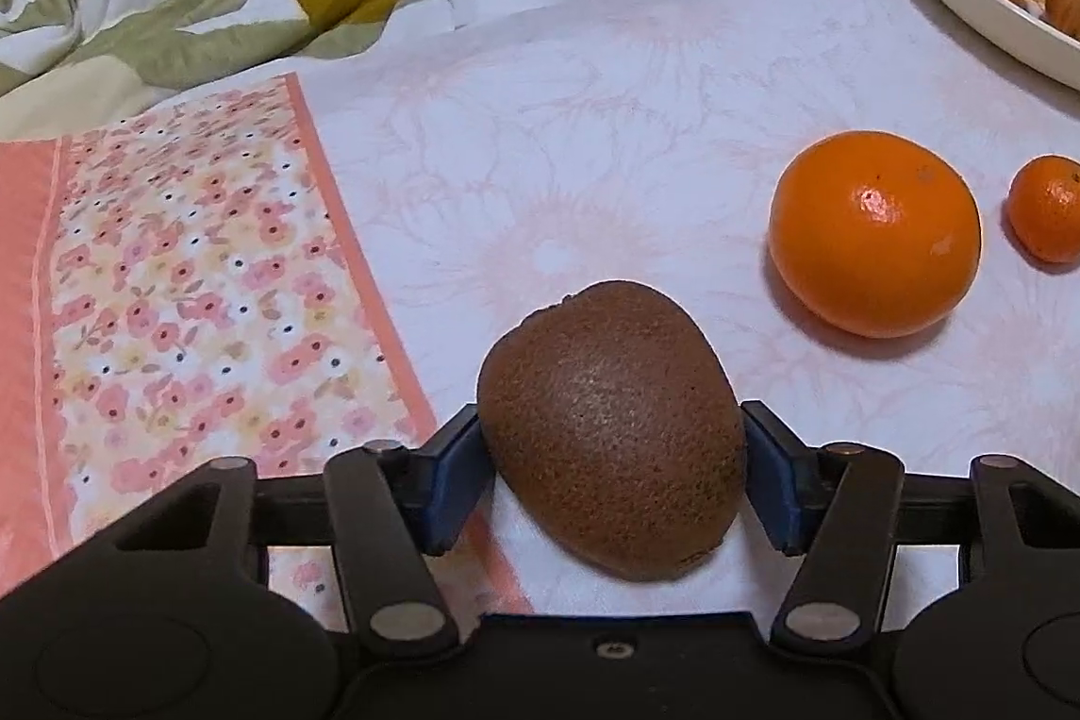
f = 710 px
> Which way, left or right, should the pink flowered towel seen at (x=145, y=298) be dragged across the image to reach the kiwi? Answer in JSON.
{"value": "right"}
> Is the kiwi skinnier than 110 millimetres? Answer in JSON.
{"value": true}
